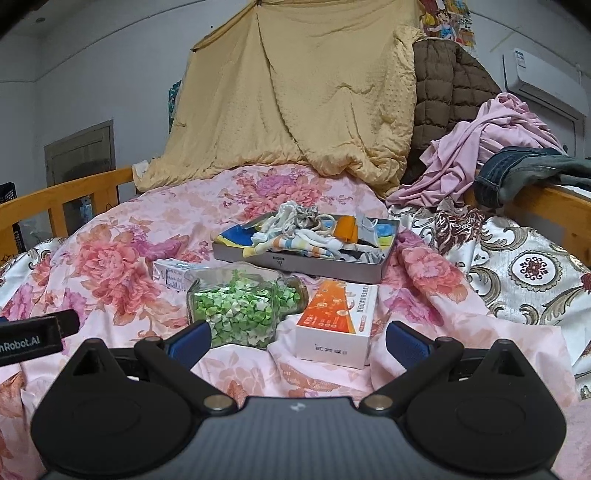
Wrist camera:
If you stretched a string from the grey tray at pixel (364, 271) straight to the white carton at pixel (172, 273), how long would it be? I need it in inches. About 12.1 in.
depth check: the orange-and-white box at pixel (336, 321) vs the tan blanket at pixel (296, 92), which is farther Farther: the tan blanket
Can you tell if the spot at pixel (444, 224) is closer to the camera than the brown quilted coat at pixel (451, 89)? yep
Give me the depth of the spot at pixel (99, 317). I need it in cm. The depth is 26.0 cm.
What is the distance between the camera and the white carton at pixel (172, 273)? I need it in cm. About 41.3 cm.
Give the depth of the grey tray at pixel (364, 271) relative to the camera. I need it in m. Approximately 0.421 m.
